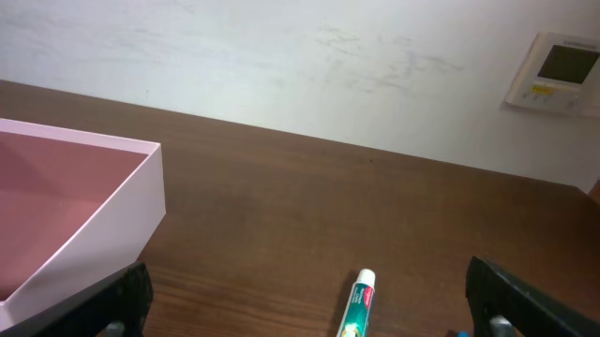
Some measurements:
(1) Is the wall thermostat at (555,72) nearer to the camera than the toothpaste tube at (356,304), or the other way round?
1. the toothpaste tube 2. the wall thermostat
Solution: 1
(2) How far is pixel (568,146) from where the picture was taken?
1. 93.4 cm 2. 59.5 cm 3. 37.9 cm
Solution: 2
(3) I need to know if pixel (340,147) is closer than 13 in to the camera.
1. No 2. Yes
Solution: 1
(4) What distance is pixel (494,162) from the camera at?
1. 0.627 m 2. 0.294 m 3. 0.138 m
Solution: 1
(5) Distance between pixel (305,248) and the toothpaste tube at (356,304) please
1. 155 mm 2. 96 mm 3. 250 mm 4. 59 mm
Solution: 2
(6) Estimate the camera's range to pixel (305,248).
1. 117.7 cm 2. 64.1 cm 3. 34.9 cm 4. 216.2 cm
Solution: 3
